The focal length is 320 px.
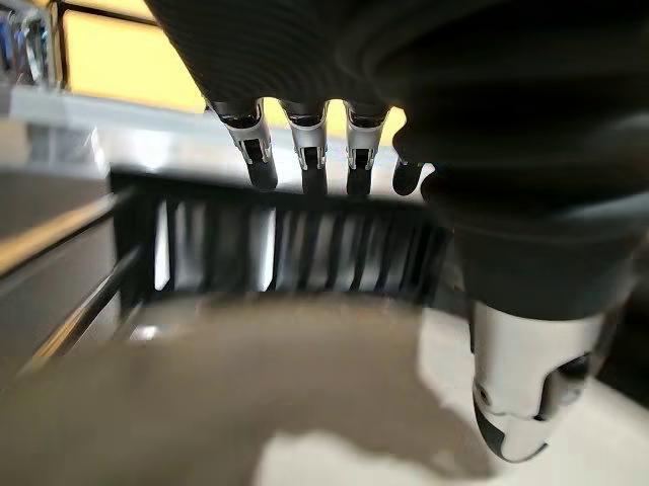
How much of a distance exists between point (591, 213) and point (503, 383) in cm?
5.1

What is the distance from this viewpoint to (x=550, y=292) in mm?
62

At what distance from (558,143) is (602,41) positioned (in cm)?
1.2

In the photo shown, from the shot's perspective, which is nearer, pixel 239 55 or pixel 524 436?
pixel 239 55

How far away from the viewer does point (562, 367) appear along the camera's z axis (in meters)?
0.072

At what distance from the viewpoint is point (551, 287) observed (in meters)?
0.061

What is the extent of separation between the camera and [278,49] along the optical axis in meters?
0.062

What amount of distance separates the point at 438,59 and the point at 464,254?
3.9cm

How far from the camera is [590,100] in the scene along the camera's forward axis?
0.136ft

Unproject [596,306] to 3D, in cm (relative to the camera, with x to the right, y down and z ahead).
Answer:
(5.1, 0.9, 6.1)

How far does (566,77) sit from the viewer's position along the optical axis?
0.041 meters

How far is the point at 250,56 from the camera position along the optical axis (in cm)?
6.5

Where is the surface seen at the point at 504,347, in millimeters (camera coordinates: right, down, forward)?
(41, 20, 75)

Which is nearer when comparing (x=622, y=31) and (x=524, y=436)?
(x=622, y=31)

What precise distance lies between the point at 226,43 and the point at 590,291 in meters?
0.084

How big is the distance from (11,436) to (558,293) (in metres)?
0.192

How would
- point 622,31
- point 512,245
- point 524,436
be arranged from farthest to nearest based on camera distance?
point 524,436
point 512,245
point 622,31

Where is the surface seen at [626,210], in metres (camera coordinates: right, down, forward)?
(0.044, -0.008, 0.048)

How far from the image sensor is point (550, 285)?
0.061 metres

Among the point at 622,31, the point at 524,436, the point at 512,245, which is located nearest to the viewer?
the point at 622,31

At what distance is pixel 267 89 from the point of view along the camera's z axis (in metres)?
0.072

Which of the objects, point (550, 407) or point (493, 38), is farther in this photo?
point (550, 407)

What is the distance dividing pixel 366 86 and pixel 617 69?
4.4cm
